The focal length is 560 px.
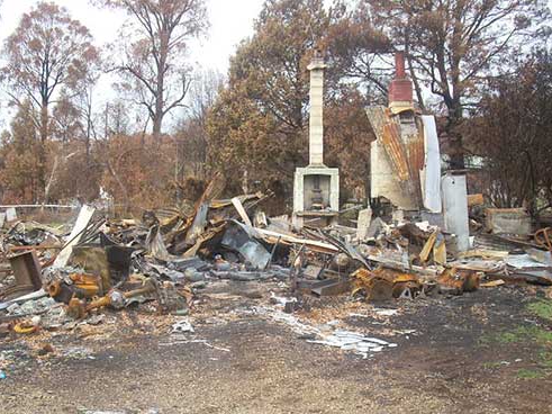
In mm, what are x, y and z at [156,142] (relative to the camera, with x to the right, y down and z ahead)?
(-6871, -3725, 31823)

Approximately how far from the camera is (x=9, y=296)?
27.4 ft

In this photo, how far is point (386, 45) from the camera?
23.9m

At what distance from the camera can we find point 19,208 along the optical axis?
1068 inches

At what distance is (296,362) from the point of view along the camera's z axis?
5536mm

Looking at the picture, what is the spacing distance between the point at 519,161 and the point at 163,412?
18.3 meters

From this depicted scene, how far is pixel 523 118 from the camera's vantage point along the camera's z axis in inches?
763

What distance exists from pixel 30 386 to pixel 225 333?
8.17 feet

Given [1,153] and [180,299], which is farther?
[1,153]

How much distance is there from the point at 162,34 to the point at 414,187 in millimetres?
22018

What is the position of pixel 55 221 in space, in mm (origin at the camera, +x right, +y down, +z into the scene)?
(-9768, 623, 24263)

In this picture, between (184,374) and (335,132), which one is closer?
(184,374)

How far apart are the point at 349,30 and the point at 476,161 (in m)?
8.32

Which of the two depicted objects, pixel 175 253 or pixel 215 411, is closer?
pixel 215 411

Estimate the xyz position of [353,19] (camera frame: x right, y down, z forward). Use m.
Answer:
(3.41, -8.26, 24.79)

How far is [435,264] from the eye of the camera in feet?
36.9

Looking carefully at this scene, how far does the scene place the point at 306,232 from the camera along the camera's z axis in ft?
41.8

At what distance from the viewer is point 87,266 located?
884 cm

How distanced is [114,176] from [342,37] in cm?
1397

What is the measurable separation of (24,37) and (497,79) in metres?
26.9

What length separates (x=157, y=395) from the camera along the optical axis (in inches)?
181

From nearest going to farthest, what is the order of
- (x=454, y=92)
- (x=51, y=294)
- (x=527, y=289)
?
(x=51, y=294) → (x=527, y=289) → (x=454, y=92)

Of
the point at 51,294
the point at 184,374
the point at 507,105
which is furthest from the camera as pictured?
the point at 507,105
